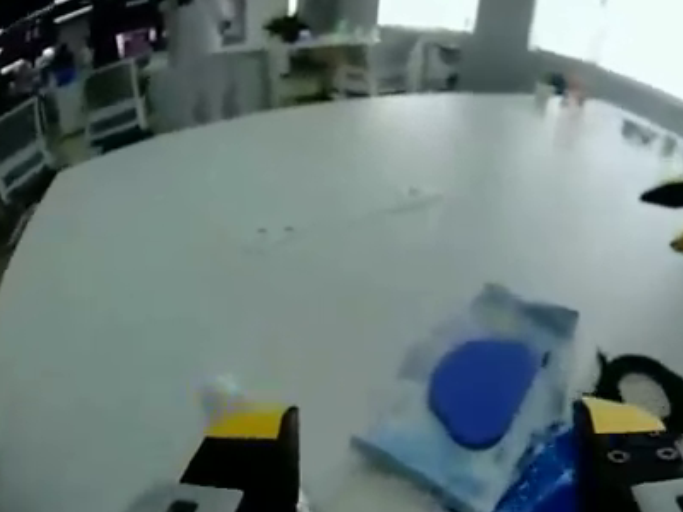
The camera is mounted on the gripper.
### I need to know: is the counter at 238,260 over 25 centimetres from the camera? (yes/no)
Yes.

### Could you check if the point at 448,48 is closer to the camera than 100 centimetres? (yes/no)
No.

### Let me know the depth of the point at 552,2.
Roughly 182.7 centimetres.

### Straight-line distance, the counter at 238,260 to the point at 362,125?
Roughly 50.9 centimetres.

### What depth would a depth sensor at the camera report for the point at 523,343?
Roughly 28.7 centimetres.

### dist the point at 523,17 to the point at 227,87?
Roughly 237.8 centimetres.

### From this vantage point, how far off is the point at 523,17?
Roughly 210.9 centimetres.

